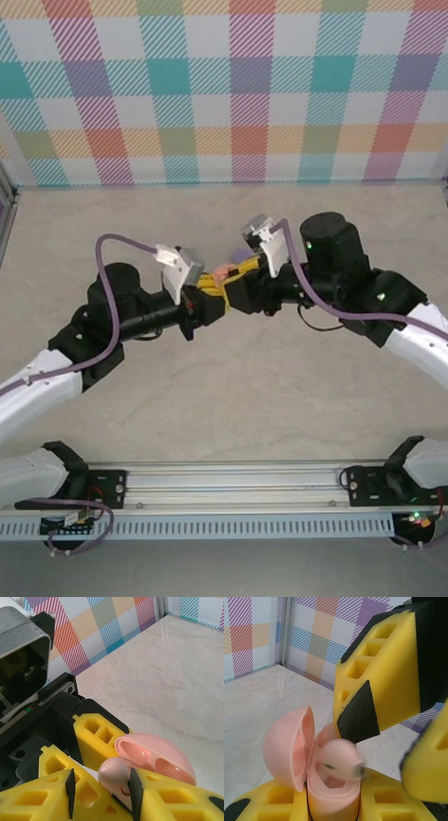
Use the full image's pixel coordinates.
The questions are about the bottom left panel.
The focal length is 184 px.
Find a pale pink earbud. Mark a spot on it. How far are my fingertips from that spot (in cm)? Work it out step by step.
Where the fingertips would meet: at (102, 778), depth ≈ 9.3 cm
Pale pink earbud: at (114, 777), depth ≈ 9.8 cm
Ahead = object depth − fingertip depth = 9.8 − 9.3 = 0.5 cm
Right of the fingertips ≈ 0.6 cm
Down from the fingertips ≈ 0.1 cm
Straight-line distance = √(ahead² + right² + down²) = √(0.5² + 0.6² + 0.1²) = 0.8 cm
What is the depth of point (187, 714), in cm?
44.4
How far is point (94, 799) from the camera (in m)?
0.101
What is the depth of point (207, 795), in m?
0.063
